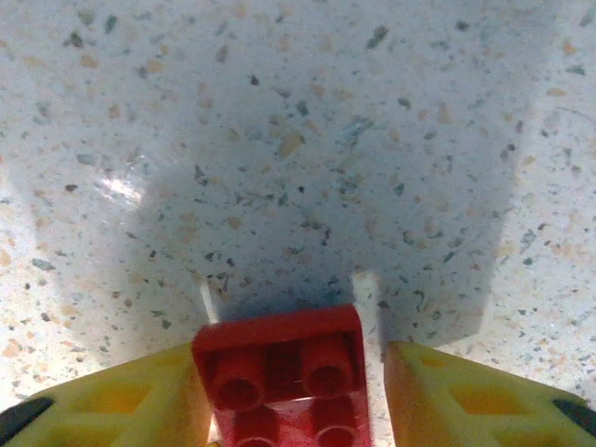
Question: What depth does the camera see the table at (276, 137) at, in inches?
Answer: around 3 in

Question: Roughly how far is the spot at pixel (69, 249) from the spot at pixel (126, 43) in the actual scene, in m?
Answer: around 0.04 m

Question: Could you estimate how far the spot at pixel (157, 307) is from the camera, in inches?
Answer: around 3 in

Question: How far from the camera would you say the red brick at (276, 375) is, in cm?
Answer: around 8 cm

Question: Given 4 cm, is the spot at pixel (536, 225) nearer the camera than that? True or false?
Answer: false

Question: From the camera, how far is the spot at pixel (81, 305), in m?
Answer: around 0.08 m

